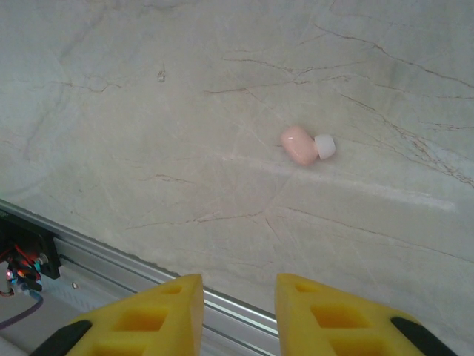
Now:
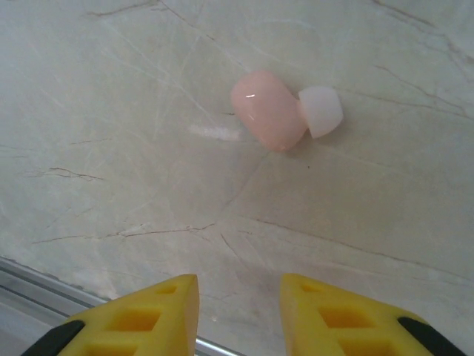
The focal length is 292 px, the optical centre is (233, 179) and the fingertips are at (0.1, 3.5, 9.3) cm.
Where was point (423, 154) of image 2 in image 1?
[378, 170]
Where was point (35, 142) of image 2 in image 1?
[151, 158]
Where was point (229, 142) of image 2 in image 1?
[275, 161]
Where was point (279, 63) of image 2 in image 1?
[305, 122]
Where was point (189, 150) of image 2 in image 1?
[252, 165]
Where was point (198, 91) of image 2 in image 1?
[261, 133]
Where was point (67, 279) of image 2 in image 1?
[145, 258]
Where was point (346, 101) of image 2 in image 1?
[339, 141]
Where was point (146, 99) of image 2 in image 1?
[230, 135]
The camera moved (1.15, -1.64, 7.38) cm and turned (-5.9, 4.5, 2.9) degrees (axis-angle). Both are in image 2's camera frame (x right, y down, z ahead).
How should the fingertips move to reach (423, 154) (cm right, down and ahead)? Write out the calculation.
Same point in image 1: (378, 170)
Lens distortion: small
Without the rotation = (378, 170) rotated by (5.9, -4.5, -2.9) degrees = (350, 134)
Parallax in x = 350 - 423 = -73 px
Pixels from centre = 350 - 233 = 117 px
Depth = (focal length * move right - pixels from centre * move ahead) / parallax = (292 * 1.15 - 117 * 7.38) / (-73) = (335.8 - 863.46) / (-73) = -527.66 / (-73) = 7.2 cm
Right of the camera = (x - centre x) * depth / focal length = (423 - 233) * 7.2 / 292 = 4.7 cm
Down from the camera = (y - centre y) * depth / focal length = (154 - 179) * 7.2 / 292 = -0.6 cm
Offset = (right, down, depth) - fingertips = (4.7, -0.6, 7.2) - (0.1, 3.5, 9.3) = (4.6, -4.1, -2.1) cm
Between the fingers? no
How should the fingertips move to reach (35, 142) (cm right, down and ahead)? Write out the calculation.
Same point in image 1: (151, 158)
Lens distortion: small
Without the rotation = (151, 158) rotated by (5.9, -4.5, -2.9) degrees = (123, 131)
Parallax in x = 123 - 35 = 88 px
Pixels from centre = 123 - 233 = -110 px
Depth = (focal length * move right - pixels from centre * move ahead) / parallax = (292 * 1.15 - (-110) * 7.38) / 88 = (335.8 - (-811.8)) / 88 = 1147.6 / 88 = 13.0 cm
Right of the camera = (x - centre x) * depth / focal length = (35 - 233) * 13.0 / 292 = -8.8 cm
Down from the camera = (y - centre y) * depth / focal length = (142 - 179) * 13.0 / 292 = -1.6 cm
Offset = (right, down, depth) - fingertips = (-8.8, -1.6, 13.0) - (0.1, 3.5, 9.3) = (-8.9, -5.1, 3.7) cm
Between the fingers? no
